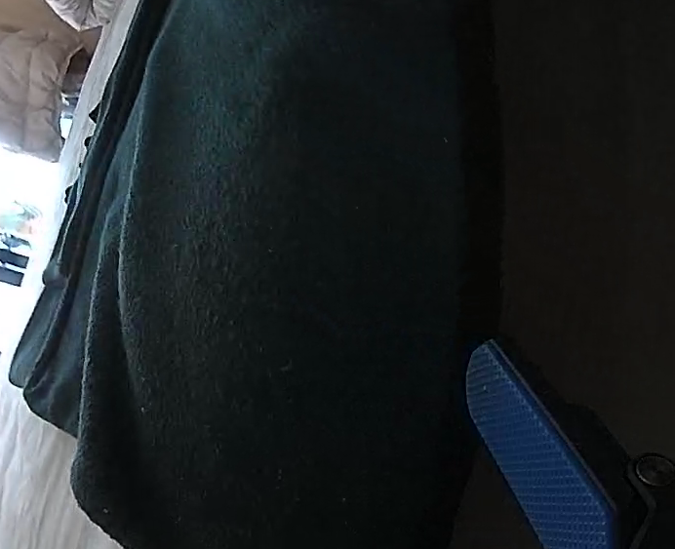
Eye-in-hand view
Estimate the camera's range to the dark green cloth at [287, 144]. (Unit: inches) About 6.8 inches from the camera.
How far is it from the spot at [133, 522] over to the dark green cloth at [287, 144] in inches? About 5.1 inches apart.
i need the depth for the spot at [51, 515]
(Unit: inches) Around 12.8 inches.
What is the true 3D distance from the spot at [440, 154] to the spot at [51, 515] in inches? Around 12.8 inches.
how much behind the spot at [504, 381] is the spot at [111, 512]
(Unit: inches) Estimated 2.8 inches.
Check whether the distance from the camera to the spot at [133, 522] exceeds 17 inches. no
